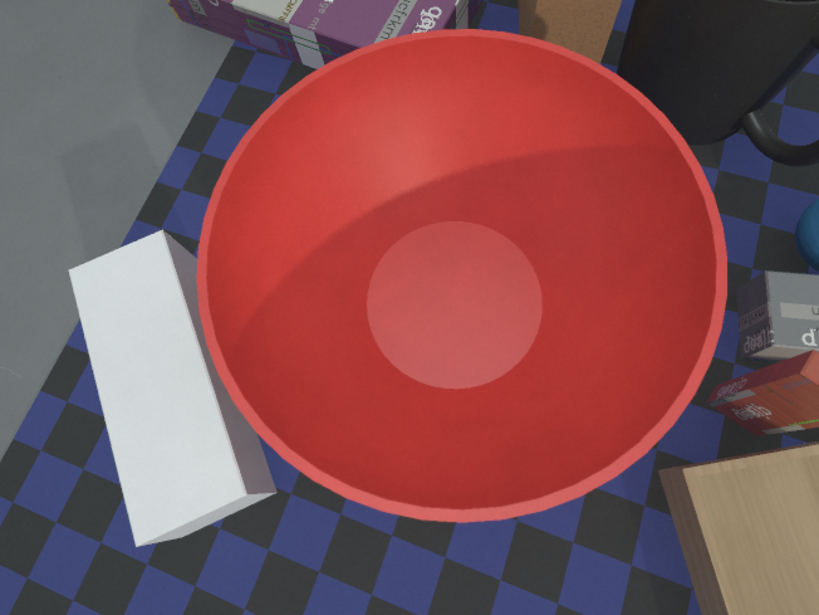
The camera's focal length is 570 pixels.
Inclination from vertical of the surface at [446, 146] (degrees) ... 38
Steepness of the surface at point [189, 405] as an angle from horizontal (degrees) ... 0
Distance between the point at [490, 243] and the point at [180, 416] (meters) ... 0.172
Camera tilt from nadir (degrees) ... 17
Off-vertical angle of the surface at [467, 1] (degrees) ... 0
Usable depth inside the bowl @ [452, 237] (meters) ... 0.082
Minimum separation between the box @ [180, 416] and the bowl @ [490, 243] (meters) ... 0.032
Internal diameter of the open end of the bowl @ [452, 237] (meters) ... 0.192
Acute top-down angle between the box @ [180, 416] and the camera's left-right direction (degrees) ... 66
